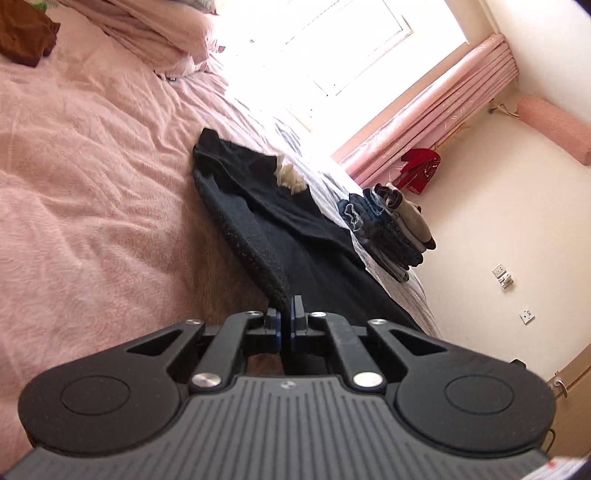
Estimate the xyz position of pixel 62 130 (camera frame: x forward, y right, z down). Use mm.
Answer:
(196, -232, -110)

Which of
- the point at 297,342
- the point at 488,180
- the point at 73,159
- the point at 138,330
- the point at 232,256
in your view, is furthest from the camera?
the point at 488,180

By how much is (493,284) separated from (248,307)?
189.2cm

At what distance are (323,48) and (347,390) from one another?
2.746 m

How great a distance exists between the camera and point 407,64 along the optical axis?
2.015 metres

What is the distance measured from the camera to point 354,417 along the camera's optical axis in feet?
0.159

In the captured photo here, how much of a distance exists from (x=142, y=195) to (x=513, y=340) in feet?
6.428

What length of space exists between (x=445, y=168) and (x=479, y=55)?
1121 mm

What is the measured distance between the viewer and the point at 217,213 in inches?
11.35

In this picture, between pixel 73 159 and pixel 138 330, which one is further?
pixel 73 159

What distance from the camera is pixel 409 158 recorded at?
2100mm

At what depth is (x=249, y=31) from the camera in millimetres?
1371

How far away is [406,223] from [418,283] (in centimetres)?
38.8

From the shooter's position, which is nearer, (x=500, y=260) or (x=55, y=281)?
(x=55, y=281)

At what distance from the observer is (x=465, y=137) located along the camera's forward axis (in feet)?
6.904

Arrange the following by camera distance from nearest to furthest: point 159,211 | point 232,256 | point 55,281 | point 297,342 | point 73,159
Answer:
point 297,342 < point 55,281 < point 73,159 < point 159,211 < point 232,256

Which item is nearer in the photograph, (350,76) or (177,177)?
(177,177)

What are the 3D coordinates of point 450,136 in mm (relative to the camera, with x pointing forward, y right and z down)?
(2089, 1477, -929)

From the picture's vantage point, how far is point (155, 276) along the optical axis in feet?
0.707

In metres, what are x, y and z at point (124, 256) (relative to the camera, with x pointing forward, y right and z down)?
(0.199, -0.134, 0.015)

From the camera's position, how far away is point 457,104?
180.6 cm

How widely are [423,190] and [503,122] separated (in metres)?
1.119

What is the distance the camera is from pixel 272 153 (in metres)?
0.791
